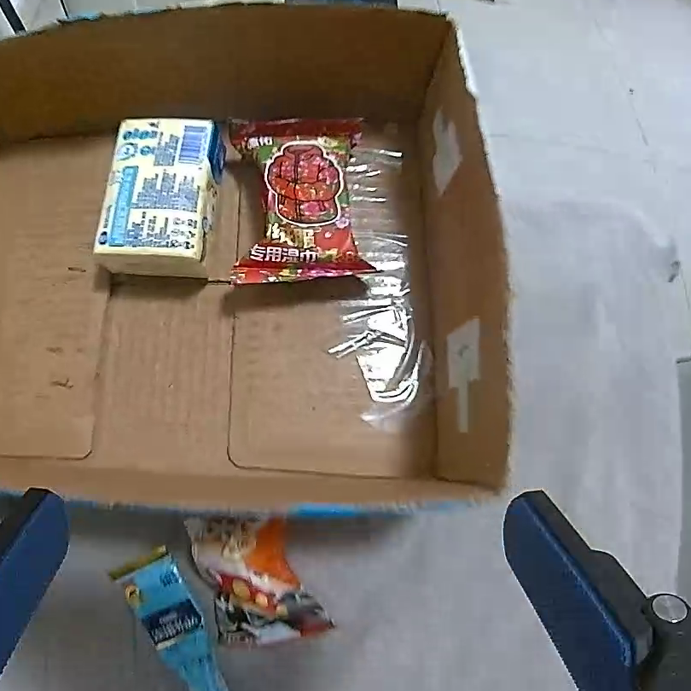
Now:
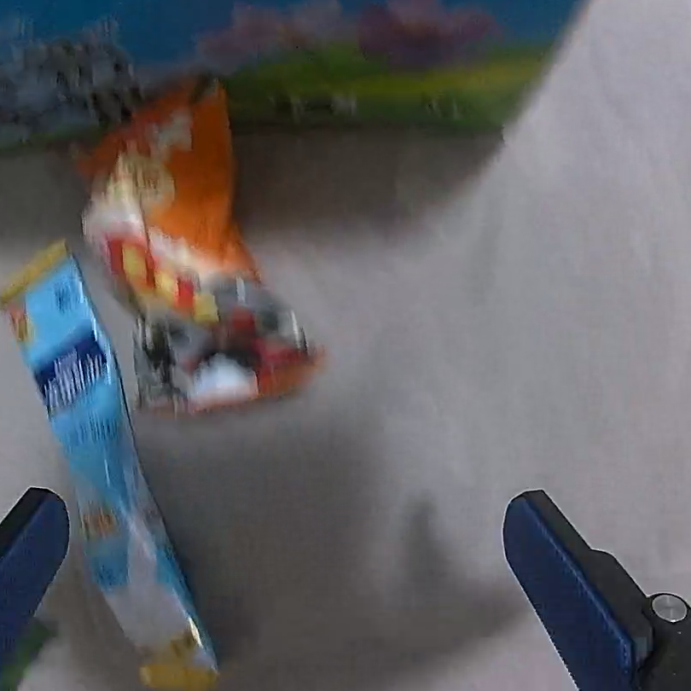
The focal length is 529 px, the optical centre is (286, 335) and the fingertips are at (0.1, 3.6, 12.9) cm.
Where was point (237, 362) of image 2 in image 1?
[288, 625]
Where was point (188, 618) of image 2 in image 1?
out of view
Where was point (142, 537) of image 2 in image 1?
out of view
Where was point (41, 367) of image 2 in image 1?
[148, 619]
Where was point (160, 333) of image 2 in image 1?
[240, 609]
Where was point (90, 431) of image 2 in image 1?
[196, 660]
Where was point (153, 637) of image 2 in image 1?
out of view
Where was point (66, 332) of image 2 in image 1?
[170, 601]
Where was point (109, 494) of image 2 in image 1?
out of view
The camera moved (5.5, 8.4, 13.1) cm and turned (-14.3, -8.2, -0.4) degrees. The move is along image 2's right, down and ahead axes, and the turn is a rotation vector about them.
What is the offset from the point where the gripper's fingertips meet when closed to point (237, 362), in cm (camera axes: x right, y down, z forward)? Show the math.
Same point in image 1: (288, 625)
Lens distortion: significant, but it mostly cancels in the depth
Without the rotation = (288, 625) rotated by (14.3, 8.2, 0.4) degrees = (359, 473)
Shift in x = 359 - 237 = 122 px
Pixels from centre = 359 - 286 = 73 px
Depth = (focal length * move right - pixels from centre * move ahead) / shift = (529 * 5.5 - 73 * 13.1) / 122 = (2909.5 - 956.3) / 122 = 1953.2 / 122 = 16.0 cm
Right of the camera = (x - centre x) * depth / focal length = (237 - 286) * 16.0 / 529 = -1.5 cm
Down from the camera = (y - centre y) * depth / focal length = (362 - 335) * 16.0 / 529 = 0.8 cm
From the fingertips = (right, down, depth) - fingertips = (-1.5, 0.8, 16.0) - (0.1, 3.6, 12.9) = (-1.6, -2.8, 3.1) cm
Would the fingertips close on that exact spot? no
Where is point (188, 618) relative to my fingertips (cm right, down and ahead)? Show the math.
Same point in image 1: out of view, so can't triangulate
Depth by eye ≈ 15.8 cm
Right of the camera ≈ -3.3 cm
Down from the camera ≈ 9.5 cm
From the fingertips = (right, down, depth) - fingertips = (-3.3, 9.5, 15.8) - (0.1, 3.6, 12.9) = (-3.4, 5.9, 2.9) cm
Would the fingertips close on that exact spot? no
